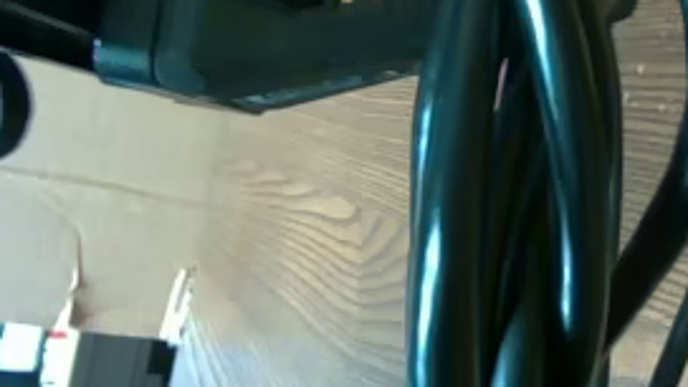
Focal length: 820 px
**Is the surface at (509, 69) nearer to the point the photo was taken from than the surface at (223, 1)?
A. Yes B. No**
A

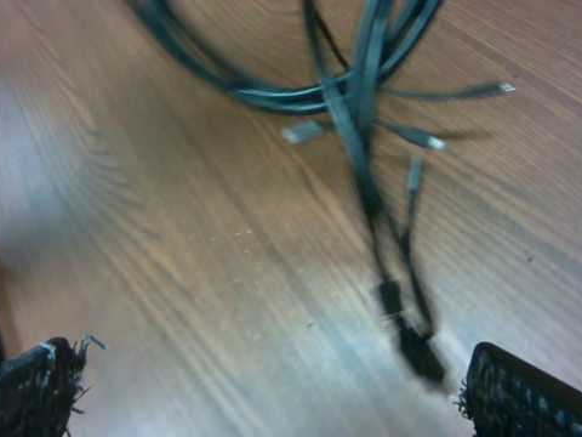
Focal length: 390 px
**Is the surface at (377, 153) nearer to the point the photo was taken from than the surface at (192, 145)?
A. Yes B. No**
A

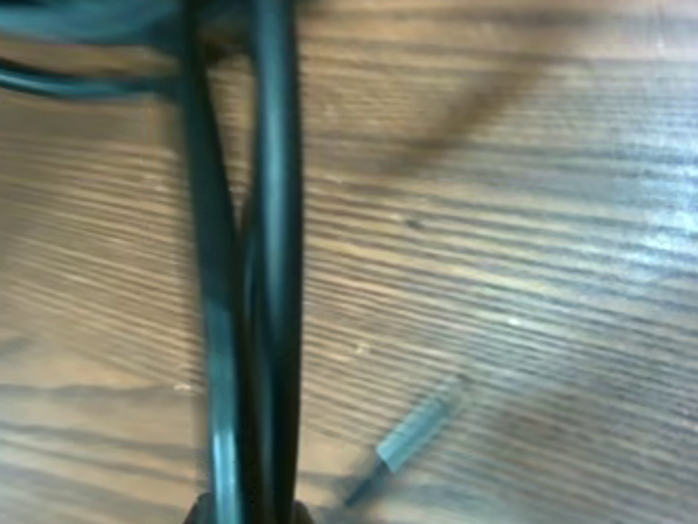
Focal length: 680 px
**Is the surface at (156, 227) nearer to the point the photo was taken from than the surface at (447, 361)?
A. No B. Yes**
A

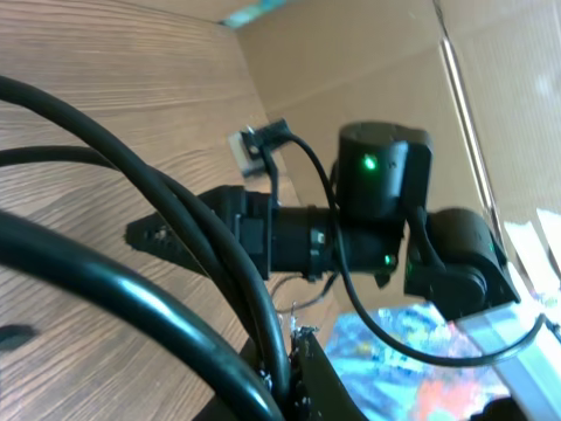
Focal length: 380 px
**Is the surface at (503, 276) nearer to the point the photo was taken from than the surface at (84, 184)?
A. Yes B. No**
A

